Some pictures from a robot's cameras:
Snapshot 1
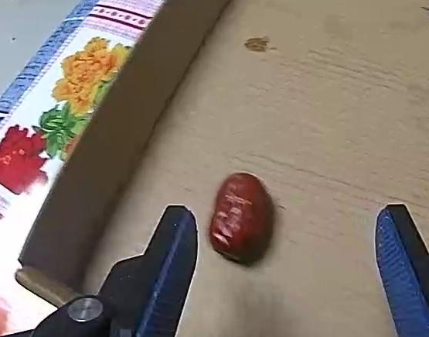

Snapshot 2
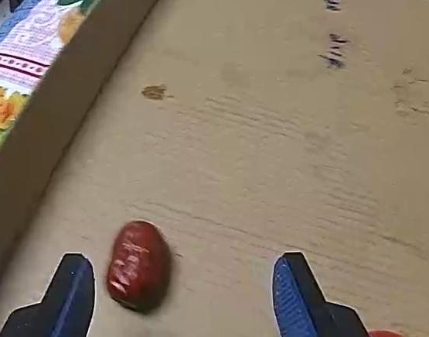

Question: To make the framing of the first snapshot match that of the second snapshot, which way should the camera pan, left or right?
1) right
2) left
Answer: 1

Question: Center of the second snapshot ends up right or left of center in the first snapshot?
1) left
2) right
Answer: 2

